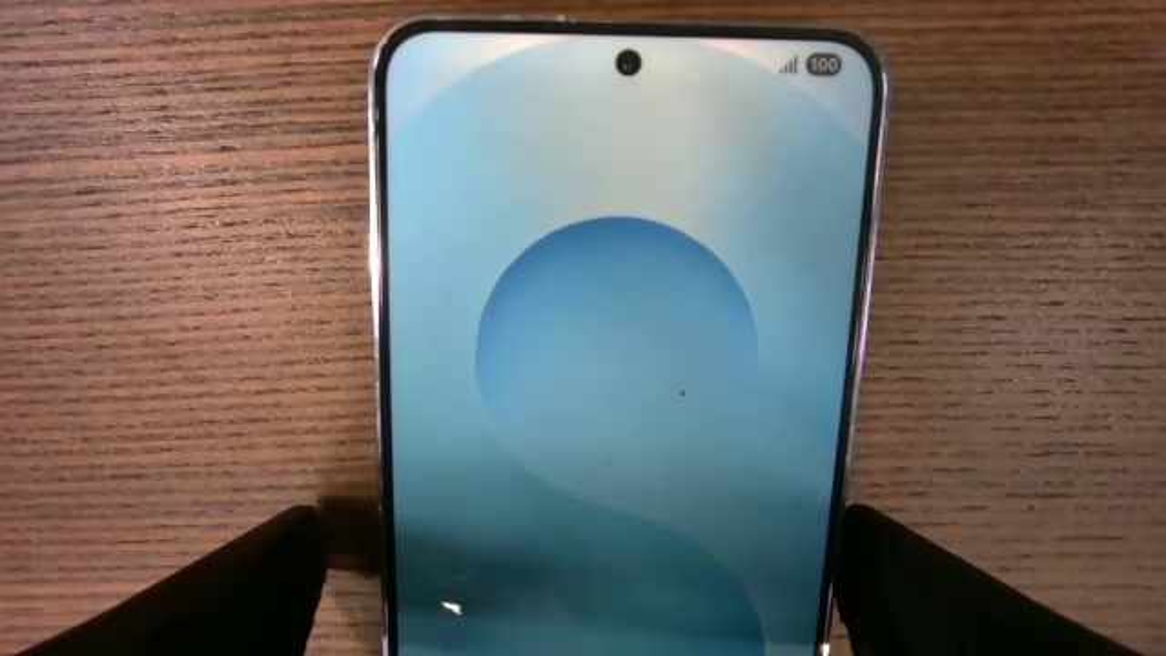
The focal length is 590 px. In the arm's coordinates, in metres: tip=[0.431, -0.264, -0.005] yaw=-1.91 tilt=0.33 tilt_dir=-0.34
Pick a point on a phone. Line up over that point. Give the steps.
Phone: pixel (625, 166)
Where the gripper would land: (578, 538)
Offset right in the image ≈ 0.006 m
Offset up in the image ≈ 0.057 m
Image right, in the arm's axes = (cos(yaw), sin(yaw)) = (cos(-1.91), sin(-1.91)) = (-0.333, -0.943)
Image up, in the arm's axes = (-sin(yaw), cos(yaw)) = (0.943, -0.333)
Move = offset right × image right + offset up × image up = 0.006 × (-0.333, -0.943) + 0.057 × (0.943, -0.333) = (0.052, -0.025) m
New position = tip + move = (0.431, -0.264) + (0.052, -0.025) = (0.483, -0.289) m
Distance to move = √(0.052² + (-0.025)²) = 0.058 m
Already lined up (within 0.02 m)? 0.058 ≥ 0.02, so no
